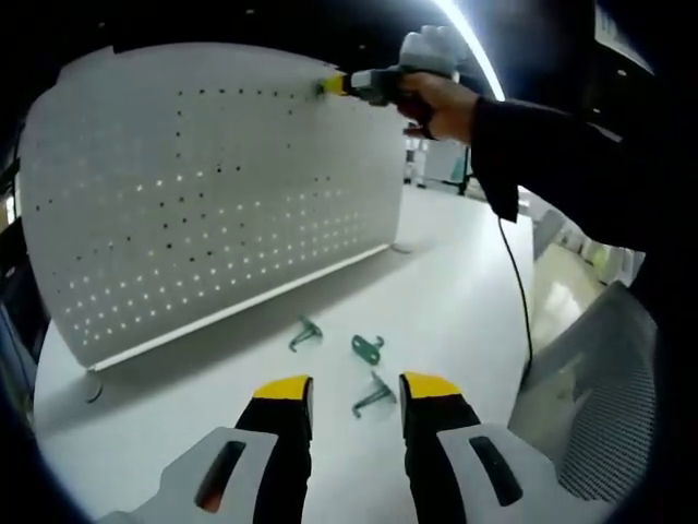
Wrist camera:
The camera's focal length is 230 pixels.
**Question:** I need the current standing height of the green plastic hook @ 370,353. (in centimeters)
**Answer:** Approx. 2.2 centimetres.

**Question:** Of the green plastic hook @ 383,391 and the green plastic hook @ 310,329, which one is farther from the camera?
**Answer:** The green plastic hook @ 310,329.

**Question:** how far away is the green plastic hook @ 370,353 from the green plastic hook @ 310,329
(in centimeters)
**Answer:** Approx. 8.7 centimetres.

